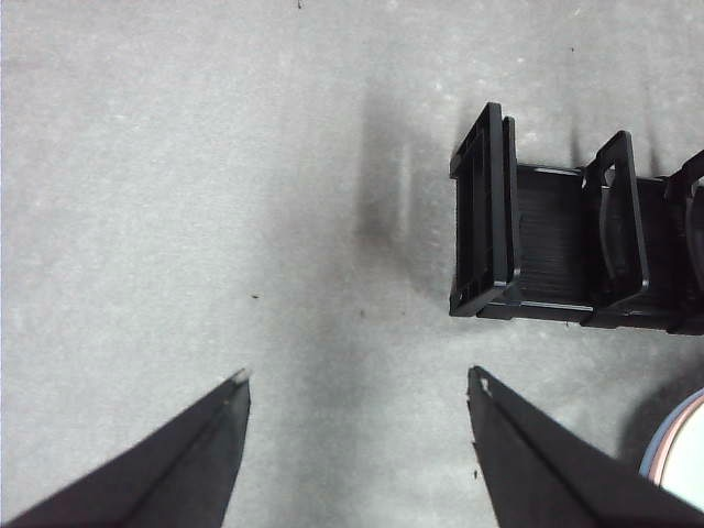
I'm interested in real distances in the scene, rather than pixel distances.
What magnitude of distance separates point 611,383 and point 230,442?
0.319m

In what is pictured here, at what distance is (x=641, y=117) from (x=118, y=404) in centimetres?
45.4

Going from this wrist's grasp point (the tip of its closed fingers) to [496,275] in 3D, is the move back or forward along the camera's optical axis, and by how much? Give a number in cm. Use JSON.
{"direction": "forward", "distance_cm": 15.4}

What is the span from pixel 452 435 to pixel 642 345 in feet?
0.513

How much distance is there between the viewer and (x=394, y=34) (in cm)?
41.9

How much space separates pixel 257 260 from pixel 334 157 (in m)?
0.098

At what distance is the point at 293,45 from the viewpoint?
0.403 metres

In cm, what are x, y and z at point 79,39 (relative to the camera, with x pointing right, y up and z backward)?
(-21.4, 17.2, -38.2)

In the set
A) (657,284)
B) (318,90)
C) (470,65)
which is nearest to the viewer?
(657,284)

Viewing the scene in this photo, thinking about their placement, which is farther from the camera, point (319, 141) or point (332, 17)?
point (332, 17)

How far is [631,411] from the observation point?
0.346 m

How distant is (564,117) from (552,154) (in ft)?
0.128

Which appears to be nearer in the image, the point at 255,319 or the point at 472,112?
the point at 255,319

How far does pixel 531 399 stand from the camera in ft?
1.114

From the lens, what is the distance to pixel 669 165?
412mm

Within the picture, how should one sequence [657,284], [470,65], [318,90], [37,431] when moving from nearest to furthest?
[37,431] < [657,284] < [318,90] < [470,65]

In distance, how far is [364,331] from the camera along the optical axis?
33.9cm

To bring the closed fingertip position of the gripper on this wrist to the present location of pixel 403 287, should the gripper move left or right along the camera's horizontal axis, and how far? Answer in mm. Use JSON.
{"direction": "right", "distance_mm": 29}

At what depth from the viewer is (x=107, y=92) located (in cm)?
37.0

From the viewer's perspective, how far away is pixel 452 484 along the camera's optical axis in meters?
0.317

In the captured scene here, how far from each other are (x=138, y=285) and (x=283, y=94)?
0.180 meters

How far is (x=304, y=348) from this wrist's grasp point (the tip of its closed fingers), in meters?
0.213

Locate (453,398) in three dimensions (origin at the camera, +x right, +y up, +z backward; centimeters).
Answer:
(6.2, -8.9, -33.3)

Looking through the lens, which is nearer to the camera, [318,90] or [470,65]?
[318,90]

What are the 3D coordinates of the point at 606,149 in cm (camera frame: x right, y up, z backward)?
(16.6, 7.8, -33.8)

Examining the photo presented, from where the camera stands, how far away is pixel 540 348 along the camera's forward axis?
35.1cm

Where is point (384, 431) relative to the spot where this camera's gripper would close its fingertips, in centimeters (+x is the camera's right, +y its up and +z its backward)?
(1.5, -7.8, -19.8)
